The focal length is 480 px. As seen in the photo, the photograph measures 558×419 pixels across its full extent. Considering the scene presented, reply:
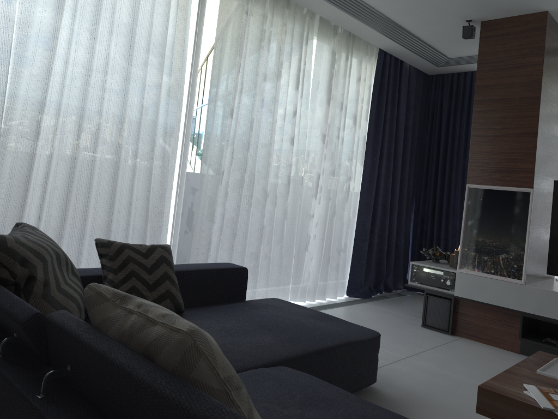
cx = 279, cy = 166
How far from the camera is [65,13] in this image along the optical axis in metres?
2.78

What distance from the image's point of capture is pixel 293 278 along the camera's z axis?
4218 millimetres

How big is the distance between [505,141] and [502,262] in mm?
924

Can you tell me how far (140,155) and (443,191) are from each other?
3.68 m

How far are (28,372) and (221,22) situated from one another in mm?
2759

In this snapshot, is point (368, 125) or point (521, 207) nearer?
point (521, 207)

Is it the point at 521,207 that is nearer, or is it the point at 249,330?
the point at 249,330

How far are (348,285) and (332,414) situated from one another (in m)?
3.44

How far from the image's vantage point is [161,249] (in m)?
2.48

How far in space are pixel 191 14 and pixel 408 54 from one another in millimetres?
2519

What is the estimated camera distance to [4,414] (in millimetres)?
1215

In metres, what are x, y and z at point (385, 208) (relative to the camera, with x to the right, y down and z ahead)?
(1.15, 0.45, 5.19)

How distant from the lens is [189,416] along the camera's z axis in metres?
0.83

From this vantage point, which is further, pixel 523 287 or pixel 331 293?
pixel 331 293

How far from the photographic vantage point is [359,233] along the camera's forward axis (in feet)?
16.1

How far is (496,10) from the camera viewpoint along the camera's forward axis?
146 inches

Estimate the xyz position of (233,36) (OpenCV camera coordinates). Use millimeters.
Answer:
(-342, -976, 3613)

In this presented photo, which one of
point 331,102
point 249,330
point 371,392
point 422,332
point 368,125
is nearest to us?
point 249,330

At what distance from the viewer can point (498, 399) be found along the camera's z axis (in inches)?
69.3

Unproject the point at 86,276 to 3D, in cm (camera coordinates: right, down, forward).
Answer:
(-90, 51, 224)

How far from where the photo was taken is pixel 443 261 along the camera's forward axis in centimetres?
450

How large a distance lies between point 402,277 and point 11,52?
4488mm

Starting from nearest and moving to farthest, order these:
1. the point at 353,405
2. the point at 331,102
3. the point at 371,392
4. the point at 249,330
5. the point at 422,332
the point at 353,405
the point at 249,330
the point at 371,392
the point at 422,332
the point at 331,102
